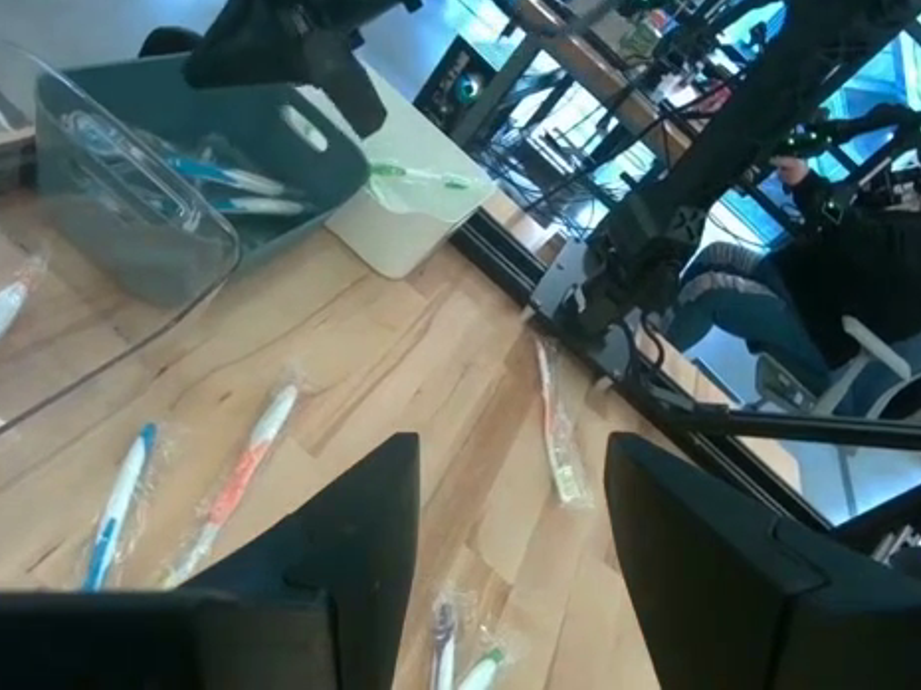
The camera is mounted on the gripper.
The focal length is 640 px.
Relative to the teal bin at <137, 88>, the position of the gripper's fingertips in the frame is lower.
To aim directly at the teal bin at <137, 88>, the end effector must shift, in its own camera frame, up.
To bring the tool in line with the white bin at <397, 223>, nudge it left.
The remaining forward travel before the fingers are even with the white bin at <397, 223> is 0.429 m.
